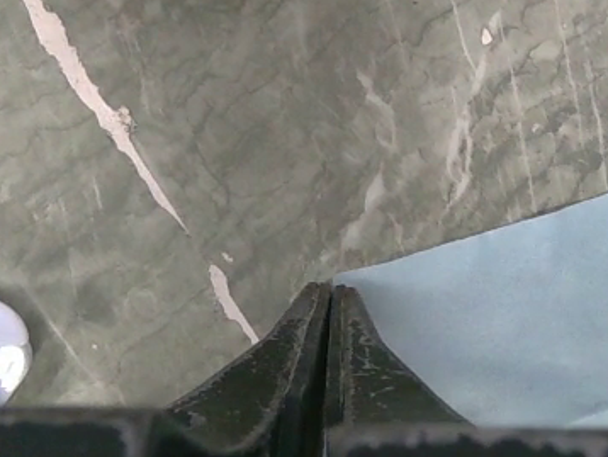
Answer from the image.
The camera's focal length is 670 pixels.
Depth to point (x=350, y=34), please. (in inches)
Maybe 6.1 in.

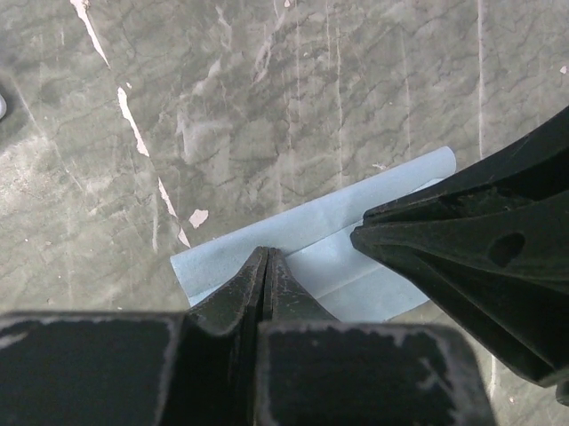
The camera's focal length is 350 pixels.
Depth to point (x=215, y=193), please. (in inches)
Maybe 6.0 in.

